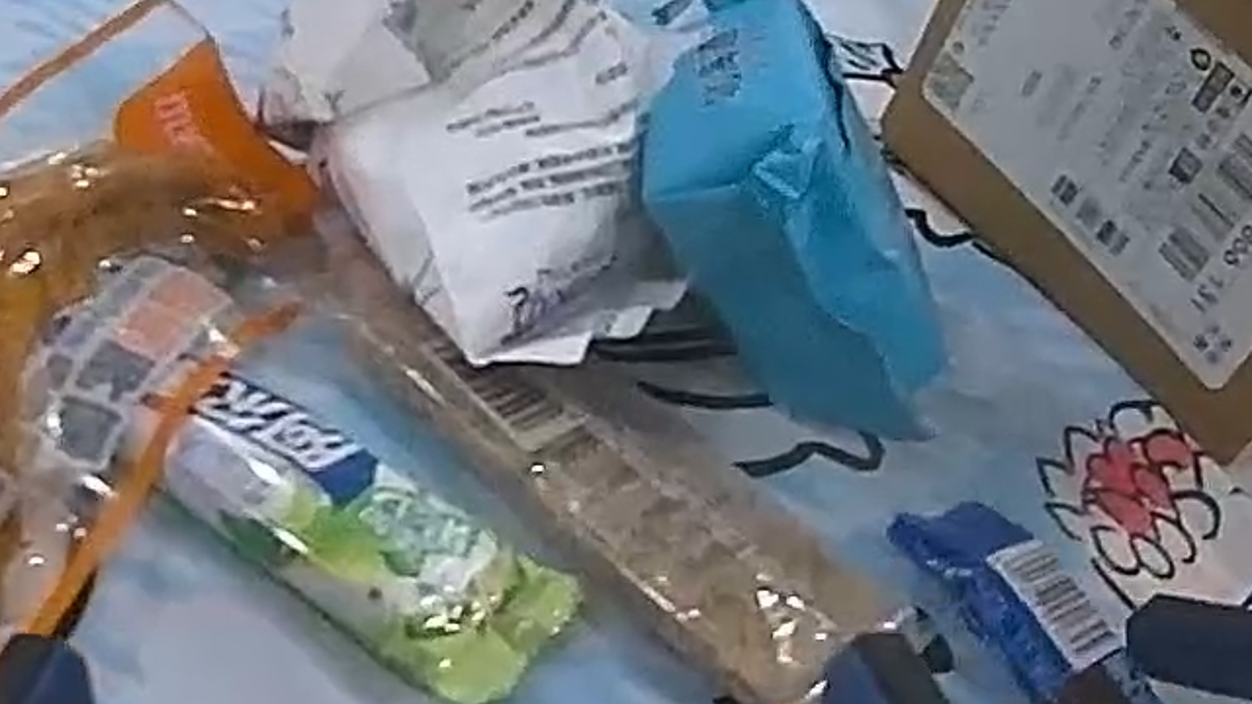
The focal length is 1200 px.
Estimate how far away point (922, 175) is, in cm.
35.3
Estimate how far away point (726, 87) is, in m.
0.230
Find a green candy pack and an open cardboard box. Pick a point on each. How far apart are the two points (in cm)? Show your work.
Green candy pack: at (368, 515), depth ≈ 19.5 cm
Open cardboard box: at (1209, 104), depth ≈ 26.1 cm
Gap across the image ≈ 22.6 cm
Depth gap = 26.1 - 19.5 = 6.6 cm
Straight-line distance = √(gap across the image² + depth gap²) = √(22.6² + 6.6²) = 23.5 cm
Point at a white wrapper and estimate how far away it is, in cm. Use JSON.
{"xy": [466, 124], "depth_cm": 24.4}
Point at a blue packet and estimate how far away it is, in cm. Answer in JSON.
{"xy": [779, 221], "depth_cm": 20.9}
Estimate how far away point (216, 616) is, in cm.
18.9
